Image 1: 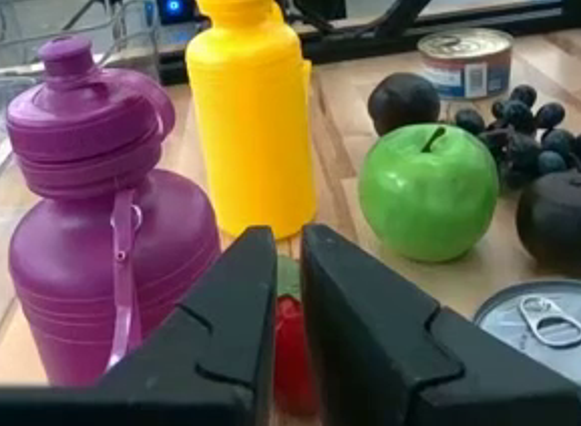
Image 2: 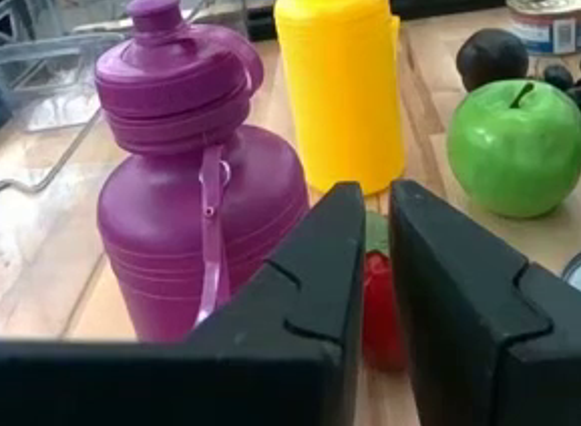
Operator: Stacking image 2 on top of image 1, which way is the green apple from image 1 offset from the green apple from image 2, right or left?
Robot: Left
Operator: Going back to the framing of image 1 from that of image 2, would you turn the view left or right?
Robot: Right
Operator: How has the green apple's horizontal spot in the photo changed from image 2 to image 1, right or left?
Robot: Left
